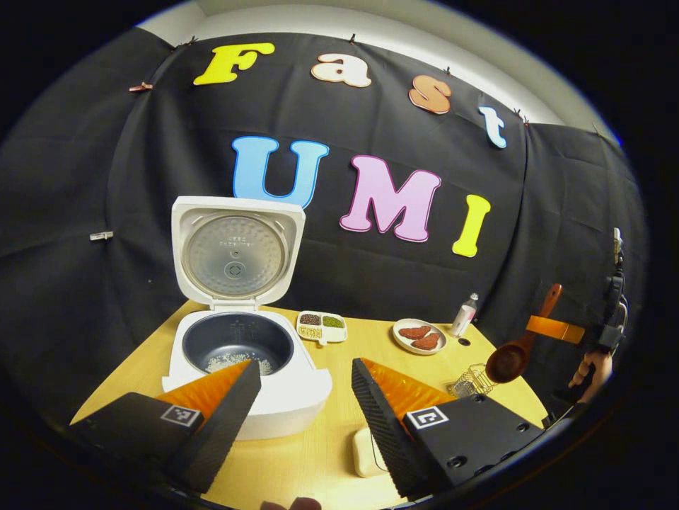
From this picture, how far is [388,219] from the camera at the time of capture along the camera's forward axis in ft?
2.585

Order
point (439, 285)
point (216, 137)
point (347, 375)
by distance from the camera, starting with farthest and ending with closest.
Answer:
point (439, 285), point (216, 137), point (347, 375)

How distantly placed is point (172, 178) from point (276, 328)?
2.224 feet

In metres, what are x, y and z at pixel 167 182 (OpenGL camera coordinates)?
(-0.590, 0.302, -0.588)

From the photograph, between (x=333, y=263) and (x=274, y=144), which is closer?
(x=274, y=144)

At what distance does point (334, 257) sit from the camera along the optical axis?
31.11 inches

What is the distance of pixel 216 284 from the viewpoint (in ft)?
1.300

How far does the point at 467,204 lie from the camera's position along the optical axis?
83.6 cm

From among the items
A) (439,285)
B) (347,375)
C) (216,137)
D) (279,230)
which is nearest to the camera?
(279,230)

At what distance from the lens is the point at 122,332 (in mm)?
590

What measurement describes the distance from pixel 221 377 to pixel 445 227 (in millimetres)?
916

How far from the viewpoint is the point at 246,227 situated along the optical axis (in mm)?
367

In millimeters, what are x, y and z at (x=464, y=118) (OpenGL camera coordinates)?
(599, 682, -717)

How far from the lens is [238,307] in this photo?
1.440 ft

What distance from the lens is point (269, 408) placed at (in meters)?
0.200

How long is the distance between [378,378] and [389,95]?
95.9 centimetres

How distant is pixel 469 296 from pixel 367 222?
68.4 cm

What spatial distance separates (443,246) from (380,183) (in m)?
0.388

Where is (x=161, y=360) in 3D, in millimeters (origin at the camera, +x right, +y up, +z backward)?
(-406, -287, -352)

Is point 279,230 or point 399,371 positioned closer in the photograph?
point 279,230

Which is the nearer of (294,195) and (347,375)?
(347,375)

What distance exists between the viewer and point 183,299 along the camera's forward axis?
0.712m

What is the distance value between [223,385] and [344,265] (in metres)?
0.715
